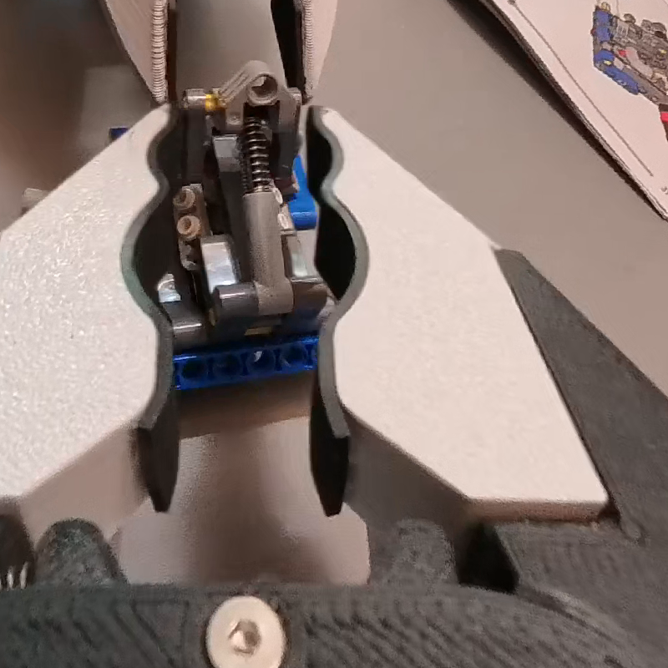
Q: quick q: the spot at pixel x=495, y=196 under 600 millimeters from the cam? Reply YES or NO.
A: YES
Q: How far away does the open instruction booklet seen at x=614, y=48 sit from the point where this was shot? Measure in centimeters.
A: 26.5 centimeters
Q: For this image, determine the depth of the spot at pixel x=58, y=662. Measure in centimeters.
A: 5.3 centimeters
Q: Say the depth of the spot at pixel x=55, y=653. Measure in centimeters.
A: 5.4 centimeters
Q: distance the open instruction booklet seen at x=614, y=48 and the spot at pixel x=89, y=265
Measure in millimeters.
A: 253 millimeters
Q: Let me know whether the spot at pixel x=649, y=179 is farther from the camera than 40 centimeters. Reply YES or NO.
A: NO
